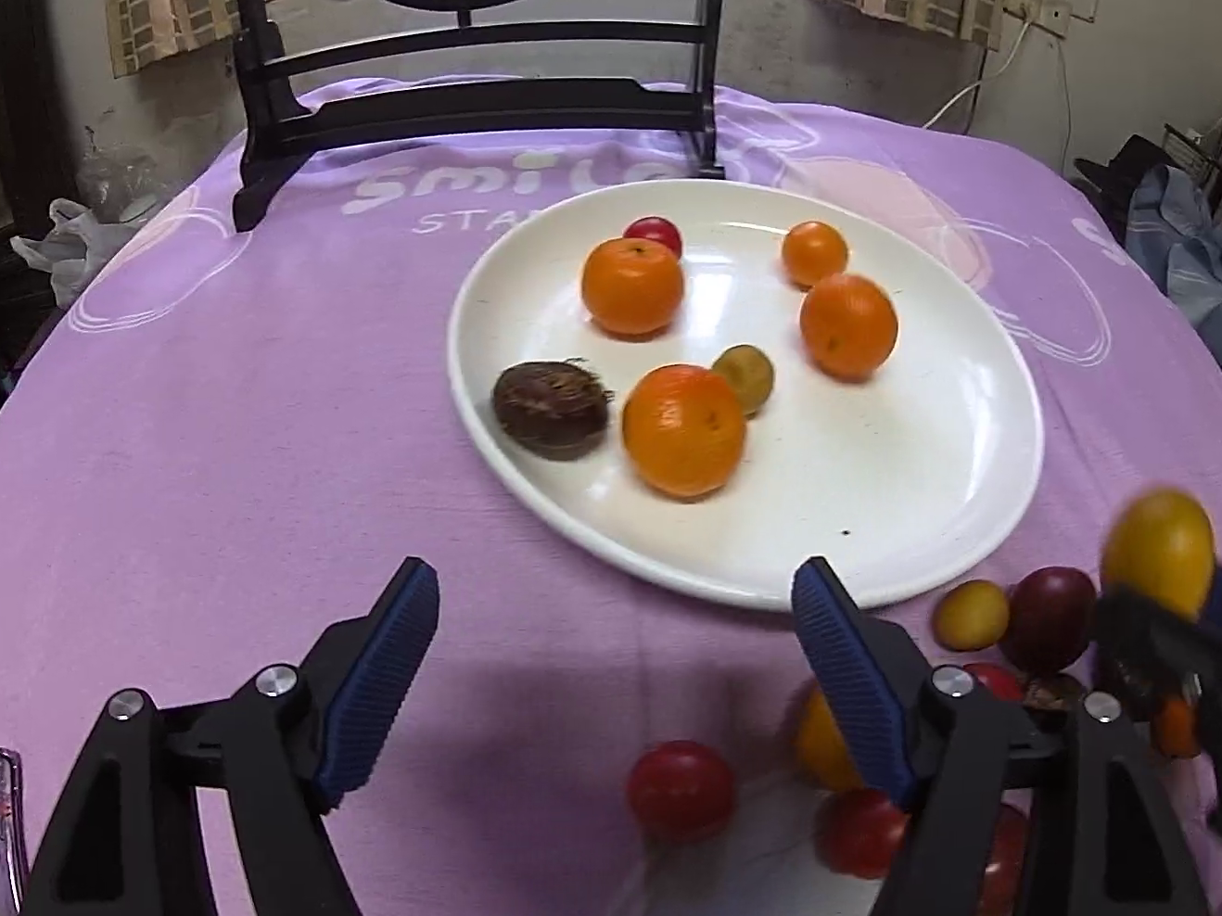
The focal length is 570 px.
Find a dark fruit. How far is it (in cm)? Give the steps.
Pixel: (547, 407)
Edge pixels: (494, 410), (608, 410)
Apparent size = 608 - 494 = 114 px
True size ≈ 3.9 cm
Depth = focal length * true size / apparent size = 570 * 3.9 / 114 = 19.5 cm
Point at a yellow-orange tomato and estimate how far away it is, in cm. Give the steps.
Pixel: (630, 277)
Edge pixels: (581, 287), (683, 287)
Apparent size = 683 - 581 = 102 px
True size ≈ 4.4 cm
Depth = focal length * true size / apparent size = 570 * 4.4 / 102 = 24.6 cm
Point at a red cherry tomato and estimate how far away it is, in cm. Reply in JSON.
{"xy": [681, 783], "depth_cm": 12.3}
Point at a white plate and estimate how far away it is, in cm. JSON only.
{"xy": [908, 474], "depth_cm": 20.7}
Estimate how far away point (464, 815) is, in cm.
13.1
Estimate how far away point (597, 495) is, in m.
0.196
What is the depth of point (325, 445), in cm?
21.5
